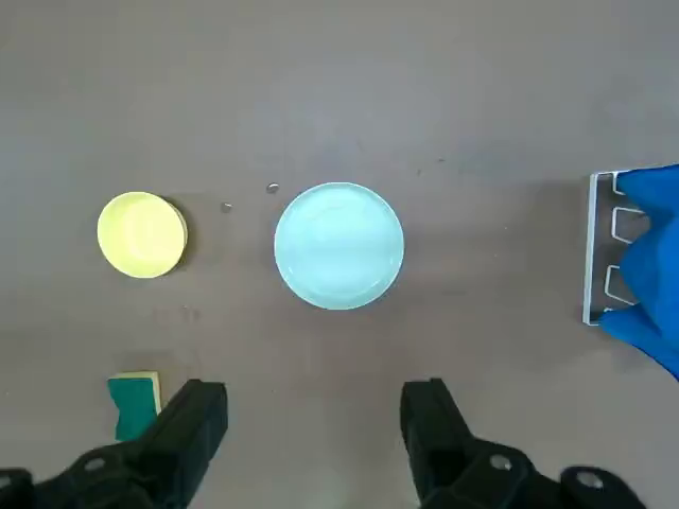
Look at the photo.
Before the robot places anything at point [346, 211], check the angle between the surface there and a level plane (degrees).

1°

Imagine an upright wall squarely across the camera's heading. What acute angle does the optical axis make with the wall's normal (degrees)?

79°

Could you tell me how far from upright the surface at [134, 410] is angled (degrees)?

90°

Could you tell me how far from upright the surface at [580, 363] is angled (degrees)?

90°

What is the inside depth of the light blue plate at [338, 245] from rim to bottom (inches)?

0.6 in

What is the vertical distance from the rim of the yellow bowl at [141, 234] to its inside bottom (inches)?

1.5 in

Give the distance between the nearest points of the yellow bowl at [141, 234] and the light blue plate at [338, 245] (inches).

4.6 in

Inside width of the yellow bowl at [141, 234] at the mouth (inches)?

4.2 in

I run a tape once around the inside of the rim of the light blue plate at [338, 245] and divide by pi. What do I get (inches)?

6.8 in

